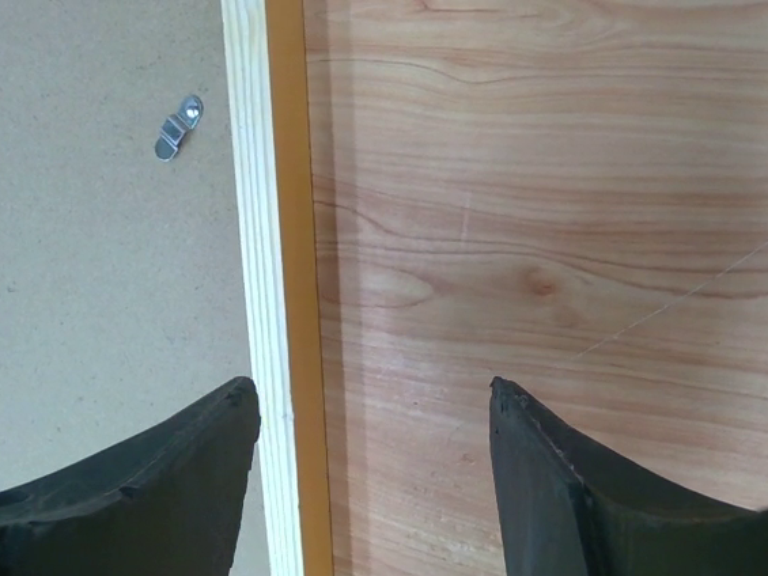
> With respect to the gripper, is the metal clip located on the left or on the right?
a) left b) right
a) left
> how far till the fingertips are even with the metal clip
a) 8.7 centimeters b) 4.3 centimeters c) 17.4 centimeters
a) 8.7 centimeters
